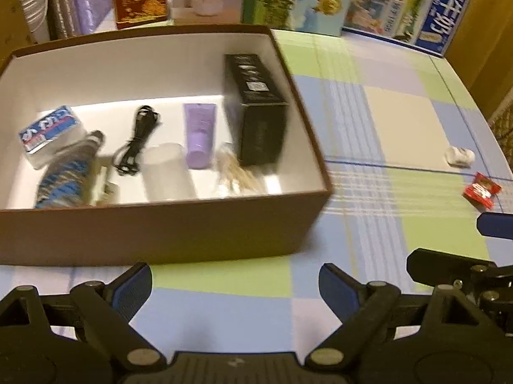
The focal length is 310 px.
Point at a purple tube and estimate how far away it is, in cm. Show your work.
Location: (199, 133)
Opposite edges: (186, 136), (214, 136)
Size in pixels = 214 − 186 = 28 px
True size ≈ 3.3 cm
Distance = focal length × true size ÷ size in pixels = 310 × 3.3 ÷ 28 = 36.5 cm
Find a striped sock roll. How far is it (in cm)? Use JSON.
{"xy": [70, 173], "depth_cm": 27.0}
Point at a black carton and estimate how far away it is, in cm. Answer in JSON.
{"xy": [256, 110], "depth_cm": 28.5}
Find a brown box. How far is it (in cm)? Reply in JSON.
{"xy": [143, 232], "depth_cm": 22.9}
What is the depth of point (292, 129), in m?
0.296
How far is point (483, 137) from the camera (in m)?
0.447
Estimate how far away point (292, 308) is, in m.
0.281
